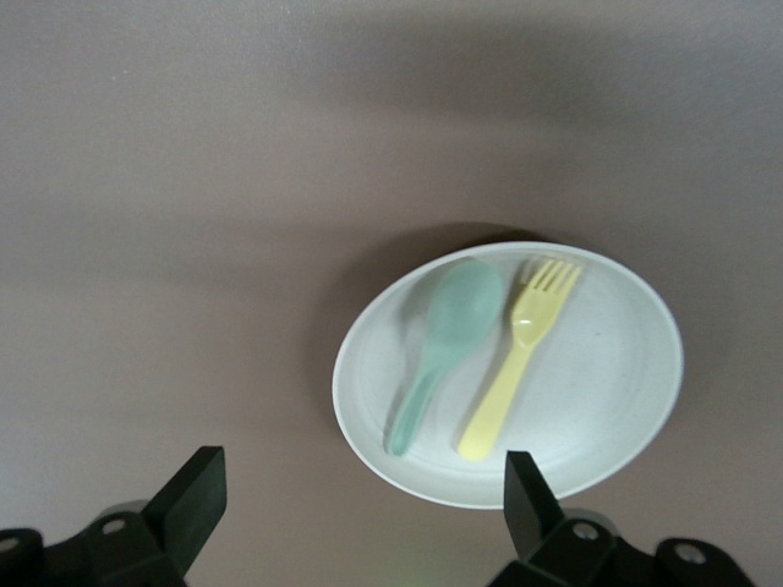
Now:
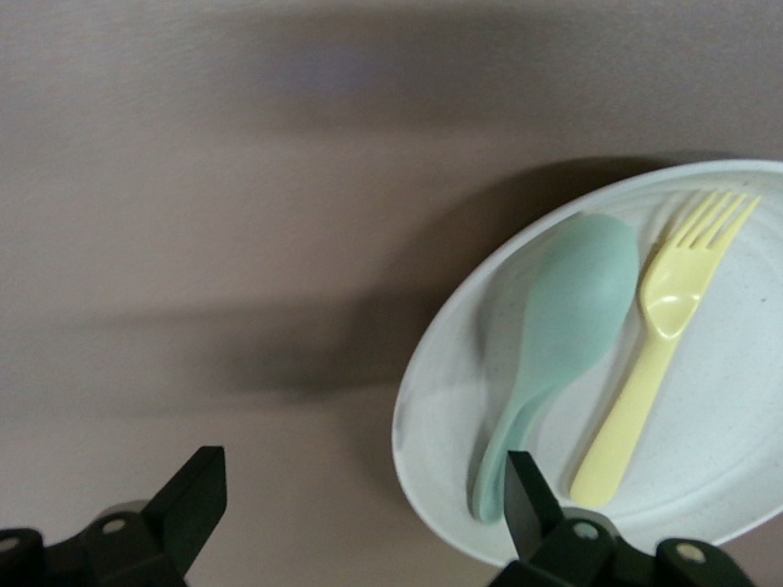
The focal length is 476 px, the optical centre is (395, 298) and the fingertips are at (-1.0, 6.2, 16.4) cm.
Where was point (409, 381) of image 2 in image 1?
[347, 345]
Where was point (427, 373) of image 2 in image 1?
[361, 341]
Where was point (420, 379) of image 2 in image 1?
[355, 345]
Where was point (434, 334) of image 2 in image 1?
[368, 316]
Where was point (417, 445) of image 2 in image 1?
[351, 392]
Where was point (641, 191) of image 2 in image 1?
[511, 250]
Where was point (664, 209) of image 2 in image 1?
[528, 264]
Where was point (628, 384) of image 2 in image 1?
[499, 375]
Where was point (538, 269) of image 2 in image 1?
[441, 286]
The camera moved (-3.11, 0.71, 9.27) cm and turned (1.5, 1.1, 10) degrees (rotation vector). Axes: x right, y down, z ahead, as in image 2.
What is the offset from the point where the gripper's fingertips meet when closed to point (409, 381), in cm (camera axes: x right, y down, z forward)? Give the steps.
In image 1: (347, 345)
Lens distortion: small
With the camera's turn undone = (347, 345) rotated by (-1.5, -1.1, -10) degrees = (348, 366)
Shift in x = 348 - 409 = -61 px
Pixels from centre = 348 - 395 = -47 px
Depth = (focal length * move right - pixels from centre * move ahead) / shift = (476 * (-3.11) - (-47) * 9.27) / (-61) = (-1480.36 - (-435.69)) / (-61) = -1044.67 / (-61) = 17.1 cm
Right of the camera = (x - centre x) * depth / focal length = (409 - 395) * 17.1 / 476 = 0.5 cm
Down from the camera = (y - centre y) * depth / focal length = (381 - 298) * 17.1 / 476 = 3.0 cm
Offset = (right, down, depth) - fingertips = (0.5, 3.0, 17.1) - (-1.0, 6.2, 16.4) = (1.5, -3.2, 0.7) cm
Between the fingers? no
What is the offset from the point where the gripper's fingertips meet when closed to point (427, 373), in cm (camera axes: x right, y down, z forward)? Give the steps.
In image 1: (361, 341)
Lens distortion: small
With the camera's turn undone = (361, 341) rotated by (-1.5, -1.1, -10) degrees = (361, 360)
Shift in x = 361 - 427 = -66 px
Pixels from centre = 361 - 395 = -34 px
Depth = (focal length * move right - pixels from centre * move ahead) / shift = (476 * (-3.11) - (-34) * 9.27) / (-66) = (-1480.36 - (-315.18)) / (-66) = -1165.18 / (-66) = 17.7 cm
Right of the camera = (x - centre x) * depth / focal length = (427 - 395) * 17.7 / 476 = 1.2 cm
Down from the camera = (y - centre y) * depth / focal length = (373 - 298) * 17.7 / 476 = 2.8 cm
Offset = (right, down, depth) - fingertips = (1.2, 2.8, 17.7) - (-1.0, 6.2, 16.4) = (2.2, -3.4, 1.3) cm
Between the fingers? no
